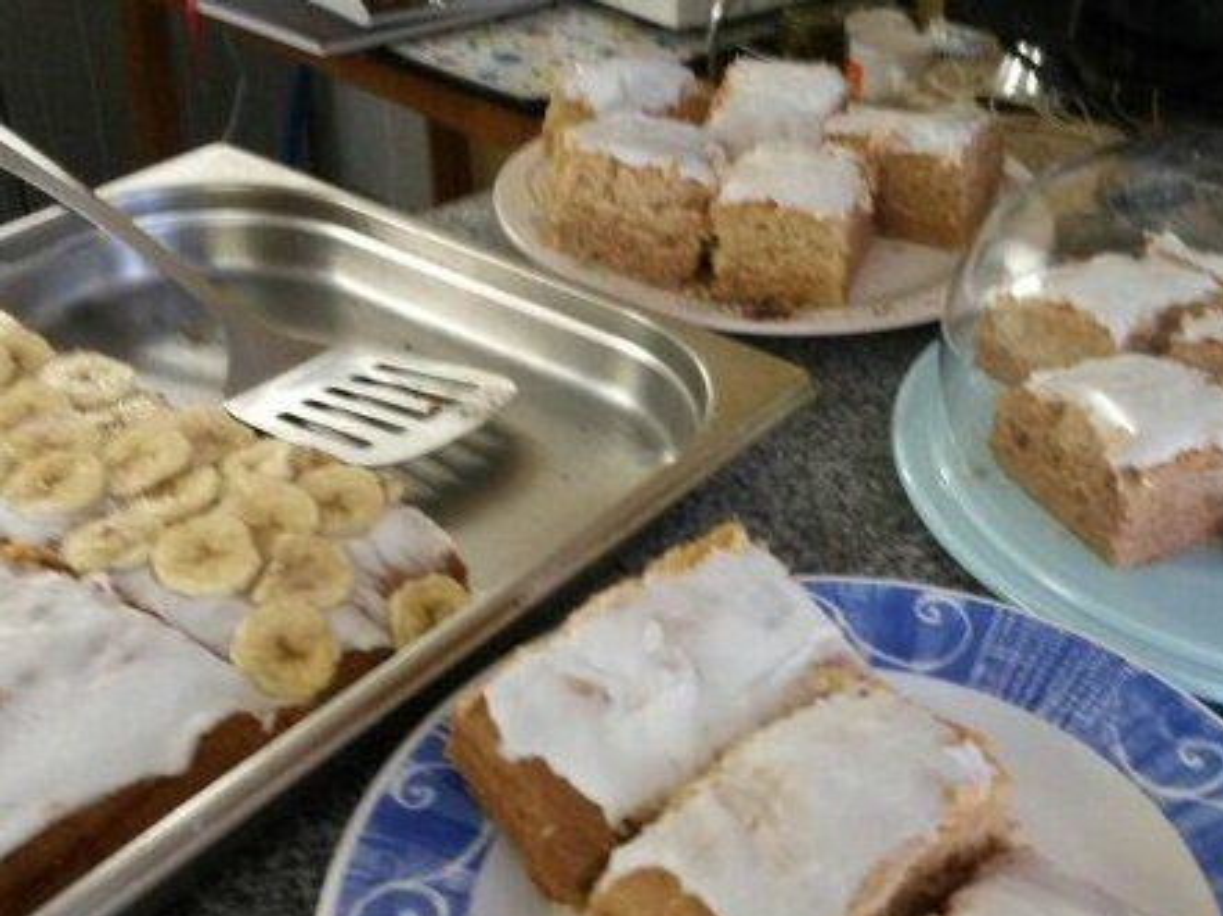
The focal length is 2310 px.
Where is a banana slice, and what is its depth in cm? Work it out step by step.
Position in the image: (206, 554)
Endpoints: (150, 557), (261, 557)
Size in pixels = 261 - 150 = 111 px
Real size ≈ 3.5 cm
Depth = focal length · real size / size in pixels = 2310 · 3.5 / 111 = 72.8 cm
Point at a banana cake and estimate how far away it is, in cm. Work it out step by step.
Position in the image: (640, 698)
Endpoints: (491, 814), (795, 582)
Size in pixels = √((795 - 491)² + (814 - 582)²) = 382 px
Real size ≈ 10.8 cm
Depth = focal length · real size / size in pixels = 2310 · 10.8 / 382 = 65.3 cm
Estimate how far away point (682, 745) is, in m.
0.64
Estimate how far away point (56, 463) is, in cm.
77.4
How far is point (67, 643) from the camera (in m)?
0.67
